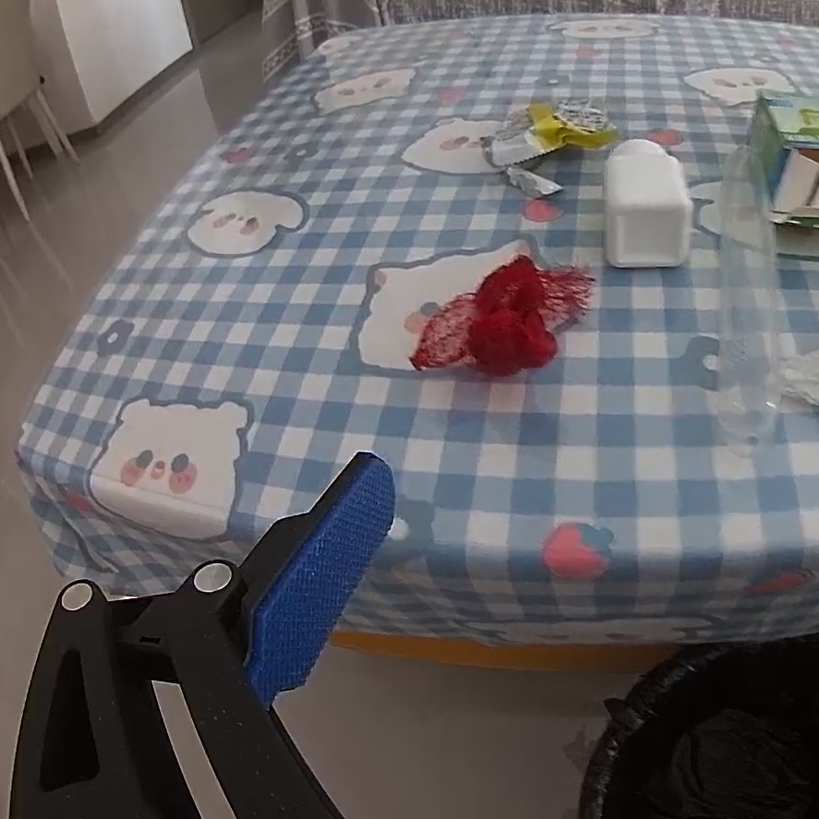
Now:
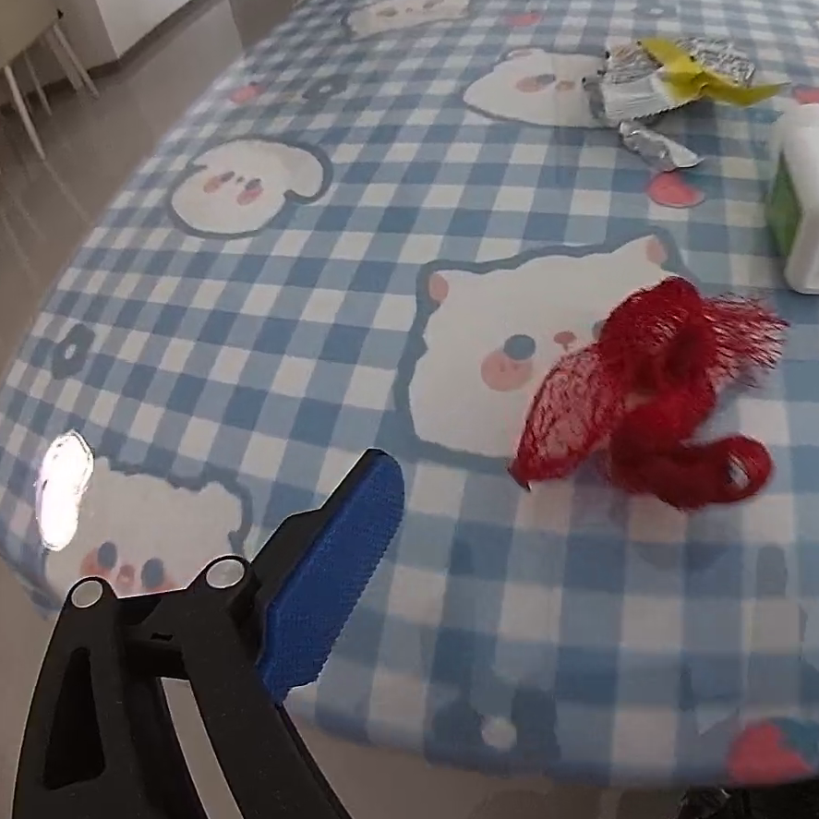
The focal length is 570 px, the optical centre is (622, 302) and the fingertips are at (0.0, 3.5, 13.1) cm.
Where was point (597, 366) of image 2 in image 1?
[472, 311]
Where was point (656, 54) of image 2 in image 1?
[533, 116]
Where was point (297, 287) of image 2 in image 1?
[287, 284]
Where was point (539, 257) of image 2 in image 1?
[446, 256]
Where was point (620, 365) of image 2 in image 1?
[484, 310]
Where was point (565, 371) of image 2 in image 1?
[449, 314]
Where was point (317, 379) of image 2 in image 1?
[300, 336]
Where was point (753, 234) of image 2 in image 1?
[594, 234]
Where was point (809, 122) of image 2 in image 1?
[624, 151]
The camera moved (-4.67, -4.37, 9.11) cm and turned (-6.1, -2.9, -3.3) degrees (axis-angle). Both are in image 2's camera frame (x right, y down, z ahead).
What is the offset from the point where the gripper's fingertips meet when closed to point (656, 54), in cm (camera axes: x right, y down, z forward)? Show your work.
In image 1: (533, 116)
Lens distortion: too large to triangulate
Estimated depth ≈ 24.2 cm
Right of the camera ≈ 1.6 cm
Down from the camera ≈ -11.3 cm
Offset = (right, down, depth) - fingertips = (1.6, -11.3, 24.2) - (0.0, 3.5, 13.1) = (1.6, -14.8, 11.1) cm
Is that point where the fingertips would close? no
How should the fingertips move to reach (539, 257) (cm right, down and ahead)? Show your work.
In image 1: (446, 256)
Lens distortion: small
With the camera's turn undone = (446, 256) rotated by (6.1, 2.9, 3.3) degrees = (479, 186)
Disparity in y = 186 - 257 = -71 px
Pixels from centre = 186 - 302 = -116 px
Depth = (focal length · move down - pixels from centre · move ahead) / disparity = (570 · (-4.37) - (-116) · 9.11) / (-71) = (-2490.9 - (-1056.76)) / (-71) = -1434.14 / (-71) = 20.2 cm
Right of the camera = (x - centre x) · depth / focal length = (539 - 622) · 20.2 / 570 = -2.9 cm
Down from the camera = (y - centre y) · depth / focal length = (257 - 302) · 20.2 / 570 = -1.6 cm
Offset = (right, down, depth) - fingertips = (-2.9, -1.6, 20.2) - (0.0, 3.5, 13.1) = (-2.9, -5.1, 7.1) cm
Is that point where the fingertips would close? no
